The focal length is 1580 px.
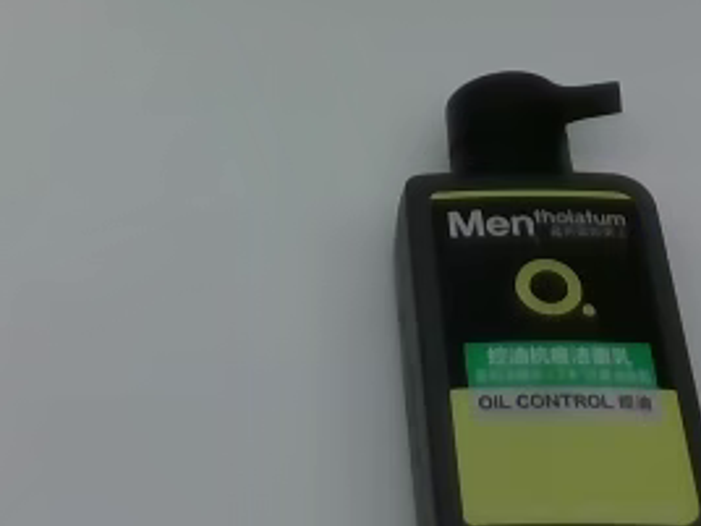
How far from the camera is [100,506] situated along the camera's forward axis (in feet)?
1.315

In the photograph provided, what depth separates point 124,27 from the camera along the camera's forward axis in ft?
1.584

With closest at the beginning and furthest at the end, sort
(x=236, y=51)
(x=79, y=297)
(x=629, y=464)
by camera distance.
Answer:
(x=629, y=464) → (x=79, y=297) → (x=236, y=51)

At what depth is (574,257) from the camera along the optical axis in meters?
0.404

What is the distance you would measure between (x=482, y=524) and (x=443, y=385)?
3.5 centimetres

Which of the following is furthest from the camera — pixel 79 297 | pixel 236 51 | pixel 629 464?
pixel 236 51

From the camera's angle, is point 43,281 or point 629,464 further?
point 43,281

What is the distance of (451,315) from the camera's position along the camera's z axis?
1.289 ft

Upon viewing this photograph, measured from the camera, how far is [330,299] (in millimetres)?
436

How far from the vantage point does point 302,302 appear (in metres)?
0.436

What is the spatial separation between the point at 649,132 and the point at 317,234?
0.344ft

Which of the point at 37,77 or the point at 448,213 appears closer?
the point at 448,213

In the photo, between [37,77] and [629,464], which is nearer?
[629,464]

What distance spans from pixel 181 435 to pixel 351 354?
0.051 meters

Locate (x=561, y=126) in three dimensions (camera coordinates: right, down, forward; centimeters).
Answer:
(5.8, -3.8, 44.2)

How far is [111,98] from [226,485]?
5.07 inches

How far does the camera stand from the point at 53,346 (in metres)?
0.423

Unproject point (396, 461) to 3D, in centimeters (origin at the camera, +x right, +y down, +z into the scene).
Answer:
(1.2, 5.1, 41.3)

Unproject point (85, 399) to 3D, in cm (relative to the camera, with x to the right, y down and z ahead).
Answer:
(-7.0, 3.6, 41.6)

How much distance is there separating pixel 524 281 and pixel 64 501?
0.420 feet

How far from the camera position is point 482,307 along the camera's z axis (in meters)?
0.395

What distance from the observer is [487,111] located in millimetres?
441

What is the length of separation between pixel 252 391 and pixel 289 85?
0.339ft
